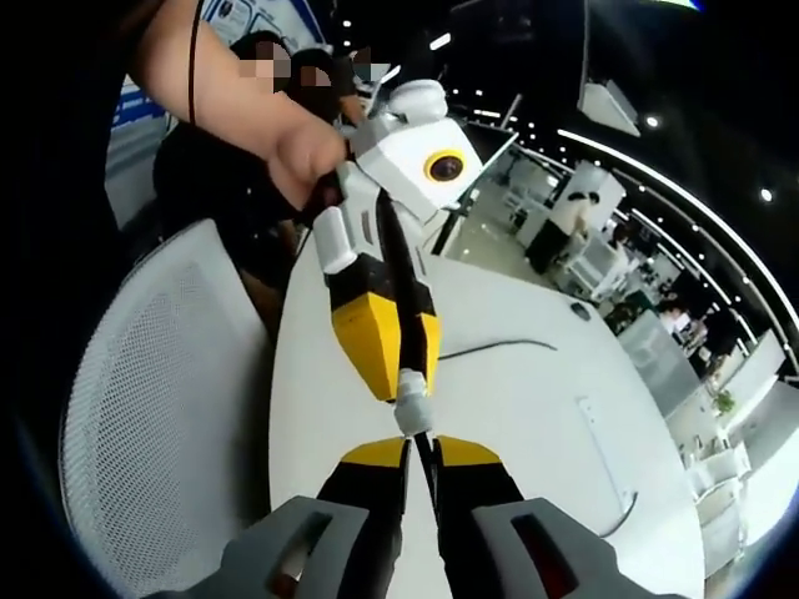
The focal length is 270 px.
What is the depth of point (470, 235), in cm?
319.4
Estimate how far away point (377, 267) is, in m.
0.125
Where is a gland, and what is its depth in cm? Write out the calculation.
Position in the image: (412, 401)
Edges: (396, 402), (430, 402)
Size in the image = 430 - 396 = 34 px
Real size: about 1.5 cm
Distance = focal length * real size / size in the image = 270 * 1.5 / 34 = 11.9 cm
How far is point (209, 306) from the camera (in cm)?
24.0
